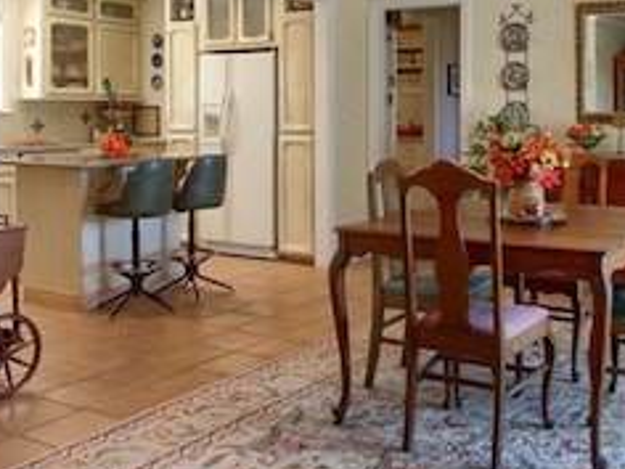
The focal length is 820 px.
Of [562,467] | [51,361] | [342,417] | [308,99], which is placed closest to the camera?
[562,467]

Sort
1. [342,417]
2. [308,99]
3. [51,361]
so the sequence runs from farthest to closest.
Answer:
[308,99]
[51,361]
[342,417]

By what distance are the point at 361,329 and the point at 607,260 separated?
2039 mm

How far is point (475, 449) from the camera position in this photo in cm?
288

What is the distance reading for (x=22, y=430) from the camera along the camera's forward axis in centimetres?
329

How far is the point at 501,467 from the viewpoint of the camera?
2.72m

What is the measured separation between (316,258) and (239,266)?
61cm

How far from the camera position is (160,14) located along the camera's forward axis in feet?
25.4

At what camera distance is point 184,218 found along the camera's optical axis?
23.5ft

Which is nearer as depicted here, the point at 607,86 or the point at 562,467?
the point at 562,467

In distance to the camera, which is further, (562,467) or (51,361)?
(51,361)

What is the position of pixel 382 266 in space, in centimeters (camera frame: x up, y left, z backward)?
(-12, -30, -338)

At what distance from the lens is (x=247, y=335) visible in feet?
14.7

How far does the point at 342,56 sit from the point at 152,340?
8.72ft

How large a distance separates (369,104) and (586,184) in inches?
83.4

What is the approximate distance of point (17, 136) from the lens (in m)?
7.58

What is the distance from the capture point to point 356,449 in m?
2.94

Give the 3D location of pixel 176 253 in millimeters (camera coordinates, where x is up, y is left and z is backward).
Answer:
(-100, 900, -5850)

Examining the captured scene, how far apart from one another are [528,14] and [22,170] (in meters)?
3.51

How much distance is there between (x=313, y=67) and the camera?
20.2 ft

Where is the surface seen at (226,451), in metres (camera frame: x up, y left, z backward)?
(-0.73, 0.27, -2.97)

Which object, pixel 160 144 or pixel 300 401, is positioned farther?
pixel 160 144

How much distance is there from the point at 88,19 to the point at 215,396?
16.2ft
